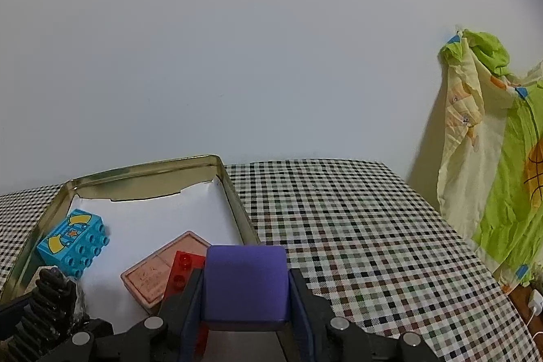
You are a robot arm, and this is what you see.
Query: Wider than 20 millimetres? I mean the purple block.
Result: Yes.
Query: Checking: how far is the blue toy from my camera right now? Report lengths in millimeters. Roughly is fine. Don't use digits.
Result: One hundred eighty-five millimetres.
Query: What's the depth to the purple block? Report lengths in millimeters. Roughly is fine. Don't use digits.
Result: One hundred seven millimetres.
